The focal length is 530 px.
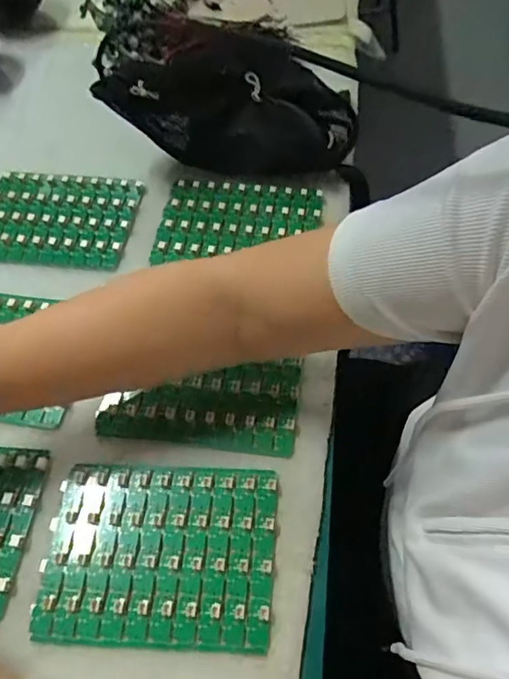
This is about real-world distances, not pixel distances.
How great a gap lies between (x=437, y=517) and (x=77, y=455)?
0.939ft

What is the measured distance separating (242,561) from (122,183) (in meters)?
0.422

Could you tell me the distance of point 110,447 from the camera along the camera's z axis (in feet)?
1.456

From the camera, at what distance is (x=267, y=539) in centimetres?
38.9

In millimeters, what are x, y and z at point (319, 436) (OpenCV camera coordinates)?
(54, 81, 433)

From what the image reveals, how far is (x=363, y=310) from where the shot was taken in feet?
1.012

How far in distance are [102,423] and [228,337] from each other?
158mm

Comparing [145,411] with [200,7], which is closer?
[145,411]

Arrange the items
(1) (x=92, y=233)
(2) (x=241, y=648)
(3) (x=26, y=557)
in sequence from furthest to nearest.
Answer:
1. (1) (x=92, y=233)
2. (3) (x=26, y=557)
3. (2) (x=241, y=648)

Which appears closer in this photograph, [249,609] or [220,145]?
[249,609]

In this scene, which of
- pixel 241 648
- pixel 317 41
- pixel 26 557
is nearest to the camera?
pixel 241 648

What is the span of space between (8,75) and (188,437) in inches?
23.60

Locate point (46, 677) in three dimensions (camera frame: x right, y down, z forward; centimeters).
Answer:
(-13.9, 22.7, 35.7)

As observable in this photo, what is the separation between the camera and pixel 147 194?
58.9cm

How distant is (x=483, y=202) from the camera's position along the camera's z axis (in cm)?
25.3

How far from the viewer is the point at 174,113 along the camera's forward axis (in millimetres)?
580

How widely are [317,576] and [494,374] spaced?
202 mm

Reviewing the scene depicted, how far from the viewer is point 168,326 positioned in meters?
0.372

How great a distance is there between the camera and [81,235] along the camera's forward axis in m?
0.565

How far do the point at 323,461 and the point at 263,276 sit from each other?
0.161 metres

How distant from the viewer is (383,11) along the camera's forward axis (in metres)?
2.238

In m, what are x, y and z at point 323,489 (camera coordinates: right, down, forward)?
(0.055, 0.119, 0.413)

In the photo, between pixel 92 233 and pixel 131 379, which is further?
pixel 92 233
